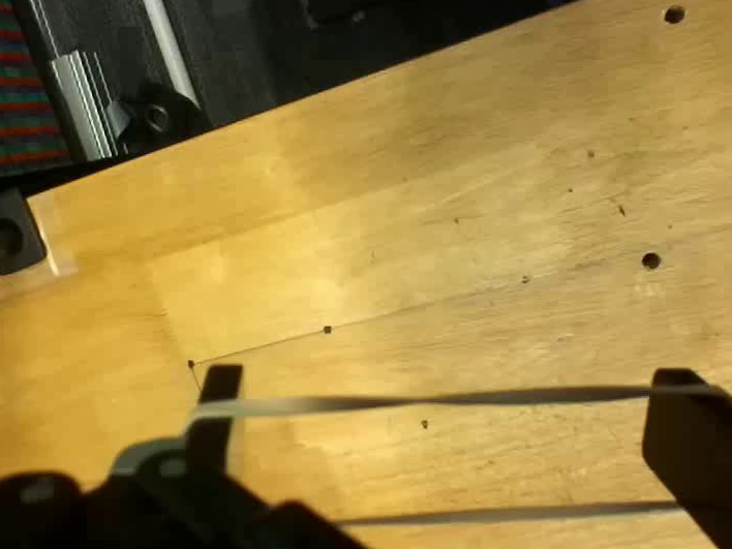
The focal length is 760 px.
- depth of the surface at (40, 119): 1.316 m
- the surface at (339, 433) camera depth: 0.510 m
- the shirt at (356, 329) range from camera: Not in frame
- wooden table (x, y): (384, 253)
